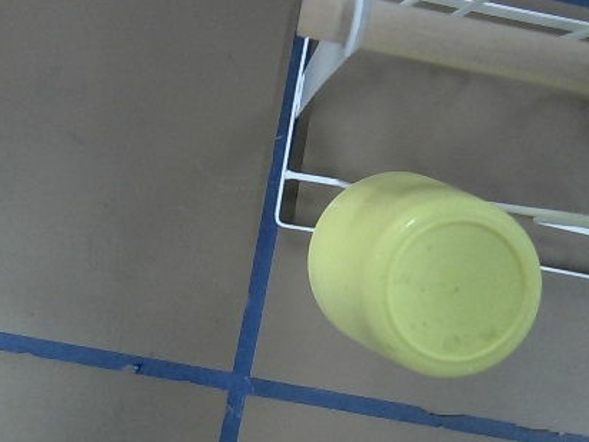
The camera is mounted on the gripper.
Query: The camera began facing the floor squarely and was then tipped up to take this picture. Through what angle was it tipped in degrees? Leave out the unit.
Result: 4
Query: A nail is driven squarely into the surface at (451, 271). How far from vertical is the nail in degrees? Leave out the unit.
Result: 2
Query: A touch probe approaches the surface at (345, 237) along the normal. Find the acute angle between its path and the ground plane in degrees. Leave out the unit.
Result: 7
